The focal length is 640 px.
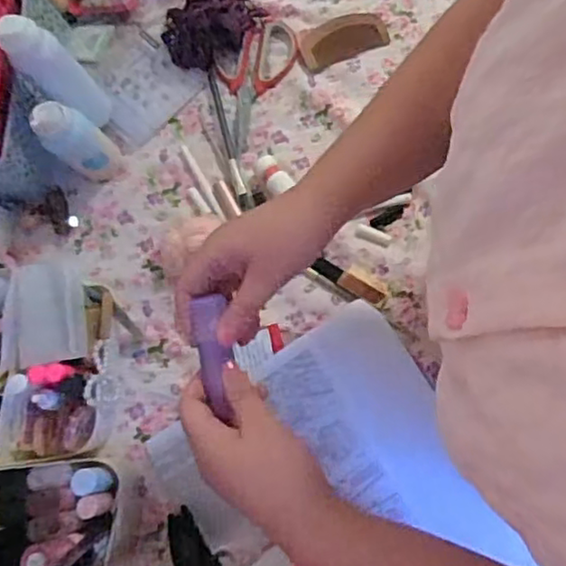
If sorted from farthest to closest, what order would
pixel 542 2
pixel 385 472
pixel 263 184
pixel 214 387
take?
pixel 263 184, pixel 385 472, pixel 214 387, pixel 542 2

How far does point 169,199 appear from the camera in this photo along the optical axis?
649 mm

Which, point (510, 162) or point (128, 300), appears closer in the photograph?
point (510, 162)

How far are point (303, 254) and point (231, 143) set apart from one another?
10.17 inches

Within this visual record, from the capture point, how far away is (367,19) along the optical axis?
2.125ft

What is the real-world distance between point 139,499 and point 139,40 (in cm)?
44.9

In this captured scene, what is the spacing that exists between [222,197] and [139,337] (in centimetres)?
15.0

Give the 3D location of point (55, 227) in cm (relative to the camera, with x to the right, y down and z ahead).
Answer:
(-21.7, -5.9, 66.1)

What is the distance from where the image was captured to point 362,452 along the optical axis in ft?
1.866

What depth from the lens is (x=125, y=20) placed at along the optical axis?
2.293ft

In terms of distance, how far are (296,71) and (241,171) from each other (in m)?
0.122

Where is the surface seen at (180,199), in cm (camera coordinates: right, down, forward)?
(-9.7, -8.6, 64.7)

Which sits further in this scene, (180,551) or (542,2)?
(180,551)

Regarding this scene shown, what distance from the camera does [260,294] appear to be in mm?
428

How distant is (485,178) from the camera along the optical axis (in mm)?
235

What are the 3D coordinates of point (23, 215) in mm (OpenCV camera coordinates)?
(-249, -72, 668)

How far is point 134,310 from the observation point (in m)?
0.634

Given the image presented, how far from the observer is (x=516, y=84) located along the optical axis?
0.720 ft

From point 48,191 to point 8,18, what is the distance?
0.615 ft

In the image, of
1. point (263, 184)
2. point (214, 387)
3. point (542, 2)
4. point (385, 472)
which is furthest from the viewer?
point (263, 184)

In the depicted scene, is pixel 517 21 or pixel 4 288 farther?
pixel 4 288

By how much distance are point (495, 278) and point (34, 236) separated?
1.797ft

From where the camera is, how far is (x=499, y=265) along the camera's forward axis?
0.753 ft
